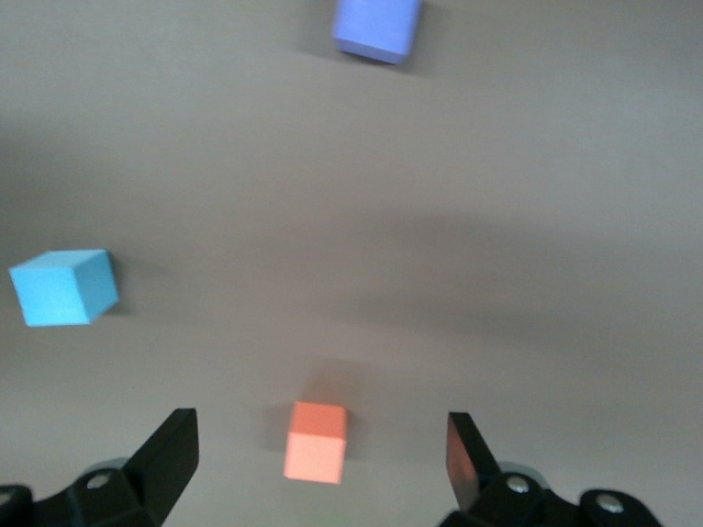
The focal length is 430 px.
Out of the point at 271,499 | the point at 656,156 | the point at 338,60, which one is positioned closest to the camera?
the point at 338,60

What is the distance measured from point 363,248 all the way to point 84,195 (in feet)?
0.97

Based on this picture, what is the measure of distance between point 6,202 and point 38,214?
0.109ft

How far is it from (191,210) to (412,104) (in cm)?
24.9

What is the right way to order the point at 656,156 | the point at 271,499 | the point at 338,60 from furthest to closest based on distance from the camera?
the point at 271,499 > the point at 656,156 > the point at 338,60

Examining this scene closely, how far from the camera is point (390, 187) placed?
1.439 feet

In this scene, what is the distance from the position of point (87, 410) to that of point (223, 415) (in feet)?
0.55

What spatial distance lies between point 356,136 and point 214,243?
0.19 m

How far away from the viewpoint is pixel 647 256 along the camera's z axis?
46.7 centimetres

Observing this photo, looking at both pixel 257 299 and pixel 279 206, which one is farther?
pixel 257 299

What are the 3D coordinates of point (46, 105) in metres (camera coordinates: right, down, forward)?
(-0.298, -0.154, 0.408)

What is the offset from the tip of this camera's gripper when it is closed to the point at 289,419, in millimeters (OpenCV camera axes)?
(-70, 134, 366)

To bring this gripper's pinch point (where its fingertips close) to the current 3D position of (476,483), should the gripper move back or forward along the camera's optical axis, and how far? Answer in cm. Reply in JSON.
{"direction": "back", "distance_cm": 5.0}

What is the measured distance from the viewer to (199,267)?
1.521 ft

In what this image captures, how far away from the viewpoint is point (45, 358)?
0.50 meters

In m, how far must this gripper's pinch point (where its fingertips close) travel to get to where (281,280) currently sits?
0.32

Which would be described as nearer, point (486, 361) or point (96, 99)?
point (96, 99)

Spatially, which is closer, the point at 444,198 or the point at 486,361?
the point at 444,198

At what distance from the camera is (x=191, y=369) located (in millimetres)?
505

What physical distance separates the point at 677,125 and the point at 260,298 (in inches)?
18.40

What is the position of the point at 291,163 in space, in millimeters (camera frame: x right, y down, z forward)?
(-63, -103, 429)

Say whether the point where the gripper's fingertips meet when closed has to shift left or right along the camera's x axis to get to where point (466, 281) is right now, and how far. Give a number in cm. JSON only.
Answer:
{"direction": "right", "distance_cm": 13.5}

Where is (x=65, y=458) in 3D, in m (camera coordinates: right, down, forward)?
(-0.373, 0.249, 0.543)

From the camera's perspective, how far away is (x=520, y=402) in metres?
0.53

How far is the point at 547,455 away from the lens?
0.55 meters

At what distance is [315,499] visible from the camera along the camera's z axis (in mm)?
571

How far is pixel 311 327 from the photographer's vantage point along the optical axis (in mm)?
488
